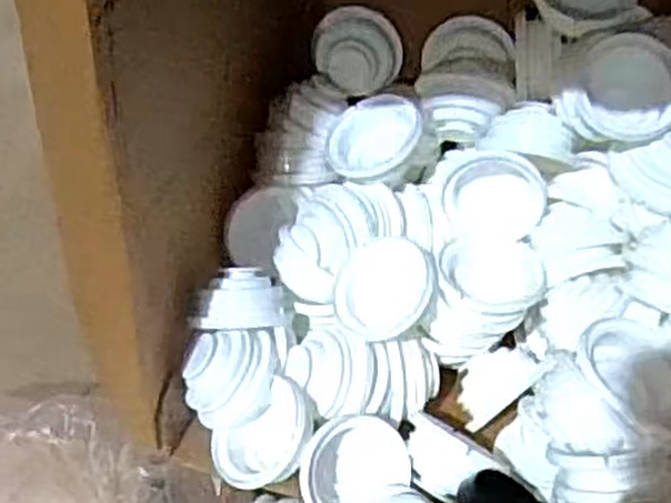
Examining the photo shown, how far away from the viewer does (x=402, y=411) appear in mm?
624

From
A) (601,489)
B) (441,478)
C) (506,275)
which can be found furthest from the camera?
(506,275)

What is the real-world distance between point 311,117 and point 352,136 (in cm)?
4.4

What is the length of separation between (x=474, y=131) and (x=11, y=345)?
77.3cm

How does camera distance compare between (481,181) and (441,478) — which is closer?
(441,478)

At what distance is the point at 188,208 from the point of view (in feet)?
2.104

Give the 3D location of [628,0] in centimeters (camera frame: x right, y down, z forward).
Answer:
(22.8, -19.6, 65.4)

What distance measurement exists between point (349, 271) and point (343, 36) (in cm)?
21.6

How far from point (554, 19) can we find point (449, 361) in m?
0.281

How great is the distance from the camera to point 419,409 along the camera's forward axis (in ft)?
2.069

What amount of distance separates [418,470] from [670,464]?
17.2 cm

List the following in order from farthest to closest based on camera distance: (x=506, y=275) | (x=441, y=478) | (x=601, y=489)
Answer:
1. (x=506, y=275)
2. (x=441, y=478)
3. (x=601, y=489)

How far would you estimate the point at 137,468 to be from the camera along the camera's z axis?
62.2cm

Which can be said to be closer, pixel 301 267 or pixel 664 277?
pixel 664 277

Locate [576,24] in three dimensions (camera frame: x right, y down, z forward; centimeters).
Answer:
(18.7, -17.6, 65.3)

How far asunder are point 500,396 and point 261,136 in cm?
30.4

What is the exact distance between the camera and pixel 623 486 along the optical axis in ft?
1.728

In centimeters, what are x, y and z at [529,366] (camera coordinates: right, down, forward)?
(15.1, 9.0, 65.2)

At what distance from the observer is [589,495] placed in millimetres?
542

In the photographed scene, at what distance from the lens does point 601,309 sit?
2.039ft

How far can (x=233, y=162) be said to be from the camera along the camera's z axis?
2.406 ft

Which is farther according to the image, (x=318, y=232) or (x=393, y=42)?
(x=393, y=42)

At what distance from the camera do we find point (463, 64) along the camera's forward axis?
722mm
